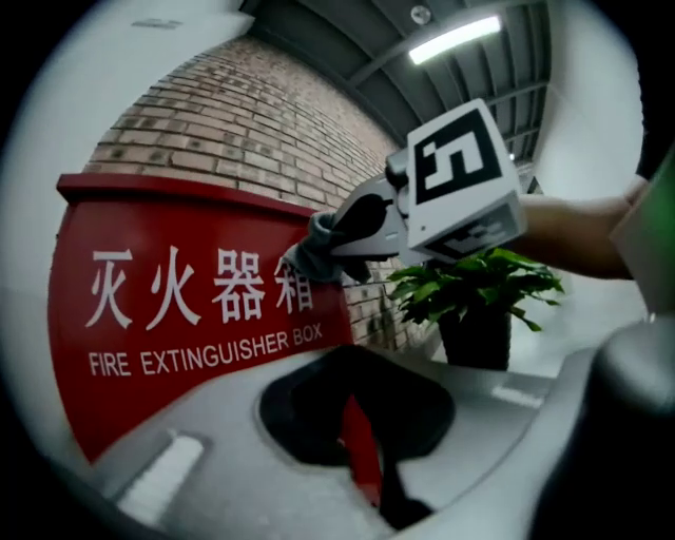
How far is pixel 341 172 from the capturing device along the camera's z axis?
26.92 inches

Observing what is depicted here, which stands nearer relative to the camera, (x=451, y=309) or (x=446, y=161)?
(x=446, y=161)

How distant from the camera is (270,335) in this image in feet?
0.468

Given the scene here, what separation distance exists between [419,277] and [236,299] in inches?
19.94

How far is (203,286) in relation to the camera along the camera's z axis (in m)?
0.111

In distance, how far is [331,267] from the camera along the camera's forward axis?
0.203 metres

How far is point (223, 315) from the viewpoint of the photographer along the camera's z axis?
117 millimetres

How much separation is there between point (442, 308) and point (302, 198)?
502mm

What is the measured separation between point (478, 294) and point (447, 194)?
394 millimetres

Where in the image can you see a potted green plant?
(479, 302)

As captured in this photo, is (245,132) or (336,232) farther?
(245,132)

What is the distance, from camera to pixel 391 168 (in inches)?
4.16

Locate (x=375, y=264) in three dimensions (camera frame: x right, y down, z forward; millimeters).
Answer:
(140, -15, 674)

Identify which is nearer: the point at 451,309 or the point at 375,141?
the point at 451,309

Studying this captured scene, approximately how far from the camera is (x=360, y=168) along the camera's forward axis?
2.757ft

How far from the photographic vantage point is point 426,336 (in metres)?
0.865

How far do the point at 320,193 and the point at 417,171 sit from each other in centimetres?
52.1

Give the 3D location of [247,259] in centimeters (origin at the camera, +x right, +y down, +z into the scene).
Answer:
(-9.7, -0.8, 14.6)
